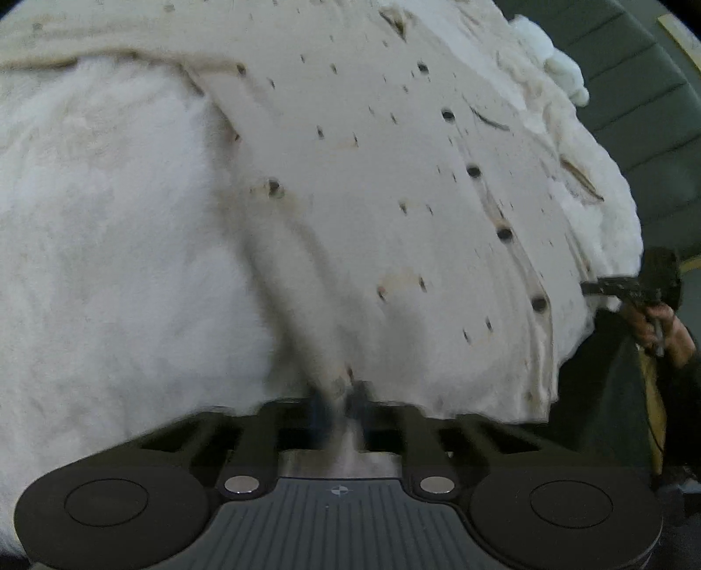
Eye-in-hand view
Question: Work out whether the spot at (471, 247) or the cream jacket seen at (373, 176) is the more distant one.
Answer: the spot at (471, 247)

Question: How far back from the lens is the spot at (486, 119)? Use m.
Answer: 0.321 m

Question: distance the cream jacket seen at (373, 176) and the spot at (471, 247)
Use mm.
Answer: 82 mm

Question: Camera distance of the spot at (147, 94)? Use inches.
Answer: 4.2 in

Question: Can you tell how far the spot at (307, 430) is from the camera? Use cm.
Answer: 8.7 cm

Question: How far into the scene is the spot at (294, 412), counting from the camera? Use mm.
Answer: 92 mm

